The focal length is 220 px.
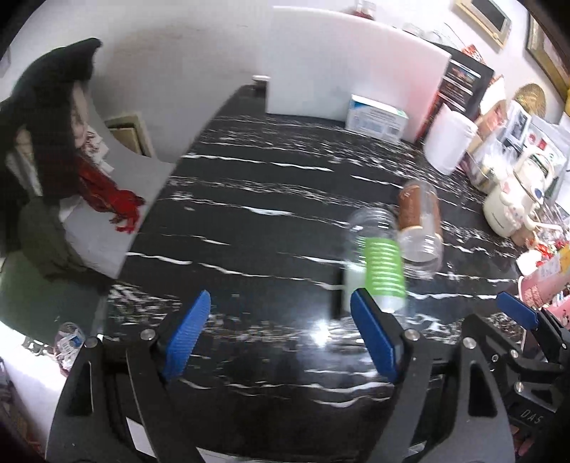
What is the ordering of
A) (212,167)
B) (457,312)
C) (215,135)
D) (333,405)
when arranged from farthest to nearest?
1. (215,135)
2. (212,167)
3. (457,312)
4. (333,405)

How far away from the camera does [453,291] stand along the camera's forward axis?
0.725 feet

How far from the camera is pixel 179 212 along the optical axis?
10.54 inches

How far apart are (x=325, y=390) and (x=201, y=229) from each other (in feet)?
0.736

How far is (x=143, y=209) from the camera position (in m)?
0.619

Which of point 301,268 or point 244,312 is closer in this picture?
point 244,312

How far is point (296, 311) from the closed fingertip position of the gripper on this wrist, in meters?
0.090

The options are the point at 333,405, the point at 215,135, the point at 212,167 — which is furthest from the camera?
the point at 215,135

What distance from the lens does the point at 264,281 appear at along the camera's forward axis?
8.78 inches

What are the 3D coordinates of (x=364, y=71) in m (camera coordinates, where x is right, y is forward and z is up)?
(0.167, 0.331, 0.315)

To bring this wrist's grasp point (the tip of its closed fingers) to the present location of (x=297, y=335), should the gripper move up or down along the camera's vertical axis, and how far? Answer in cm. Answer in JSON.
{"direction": "down", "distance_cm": 6.7}

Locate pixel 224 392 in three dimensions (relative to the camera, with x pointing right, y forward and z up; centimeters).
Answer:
(-5.2, 15.3, -14.9)

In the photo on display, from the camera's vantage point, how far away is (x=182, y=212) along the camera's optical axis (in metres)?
0.268

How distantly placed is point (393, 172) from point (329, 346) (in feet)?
1.024

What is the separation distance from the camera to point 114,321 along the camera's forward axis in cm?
17.6

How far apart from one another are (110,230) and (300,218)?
648 mm

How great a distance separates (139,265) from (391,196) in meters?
0.367

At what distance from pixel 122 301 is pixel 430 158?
23.48 inches

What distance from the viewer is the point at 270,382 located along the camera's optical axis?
163mm

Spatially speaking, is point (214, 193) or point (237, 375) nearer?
point (237, 375)

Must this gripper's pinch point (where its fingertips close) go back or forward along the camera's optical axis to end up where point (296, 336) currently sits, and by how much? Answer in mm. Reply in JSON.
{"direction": "forward", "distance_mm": 61}

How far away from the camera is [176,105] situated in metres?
0.644

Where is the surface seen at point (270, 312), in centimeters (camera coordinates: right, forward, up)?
(-1.0, 20.4, -8.2)

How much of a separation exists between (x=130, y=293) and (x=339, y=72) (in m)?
0.505

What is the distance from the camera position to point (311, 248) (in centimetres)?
25.0

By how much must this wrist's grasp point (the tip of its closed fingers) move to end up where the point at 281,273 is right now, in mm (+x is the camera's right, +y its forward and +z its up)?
(1, 99, -12)

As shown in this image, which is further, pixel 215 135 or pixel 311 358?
pixel 215 135
